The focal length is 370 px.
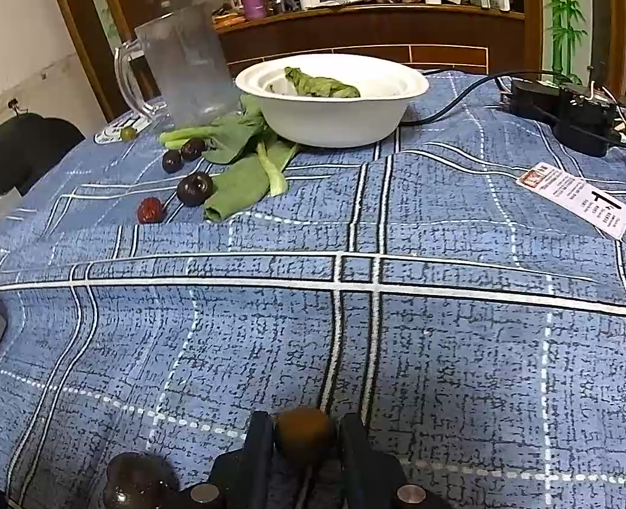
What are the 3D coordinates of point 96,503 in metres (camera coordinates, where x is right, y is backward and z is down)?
(-0.090, -0.105, 0.097)

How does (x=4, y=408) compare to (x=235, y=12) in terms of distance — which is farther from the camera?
(x=235, y=12)

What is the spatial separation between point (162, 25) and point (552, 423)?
426 millimetres

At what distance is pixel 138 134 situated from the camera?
17.73 inches

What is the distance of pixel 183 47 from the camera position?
31.8 cm

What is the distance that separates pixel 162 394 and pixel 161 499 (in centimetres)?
5.1

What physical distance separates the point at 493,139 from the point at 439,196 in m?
0.112

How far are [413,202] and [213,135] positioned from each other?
0.208 m

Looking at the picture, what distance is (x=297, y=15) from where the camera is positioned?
83.9 centimetres

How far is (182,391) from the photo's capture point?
141 mm

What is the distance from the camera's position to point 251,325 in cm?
16.2

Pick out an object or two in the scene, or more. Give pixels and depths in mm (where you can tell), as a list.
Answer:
- clear jug (181, 63)
- red date (150, 209): 253 mm
- power strip (571, 111): 246 mm
- small brownish-orange fruit (305, 440): 107 mm
- card (576, 197): 207 mm
- white bowl (332, 123): 251 mm

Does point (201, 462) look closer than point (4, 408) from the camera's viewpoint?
Yes

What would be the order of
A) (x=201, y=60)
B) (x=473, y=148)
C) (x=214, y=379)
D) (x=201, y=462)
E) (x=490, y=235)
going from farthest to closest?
(x=201, y=60) > (x=473, y=148) > (x=490, y=235) > (x=214, y=379) > (x=201, y=462)

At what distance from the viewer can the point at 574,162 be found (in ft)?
0.799

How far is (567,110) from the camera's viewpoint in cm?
24.9

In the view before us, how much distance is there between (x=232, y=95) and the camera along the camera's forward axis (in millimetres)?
374

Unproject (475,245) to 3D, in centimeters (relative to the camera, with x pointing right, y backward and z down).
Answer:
(8.5, -18.2, -0.8)
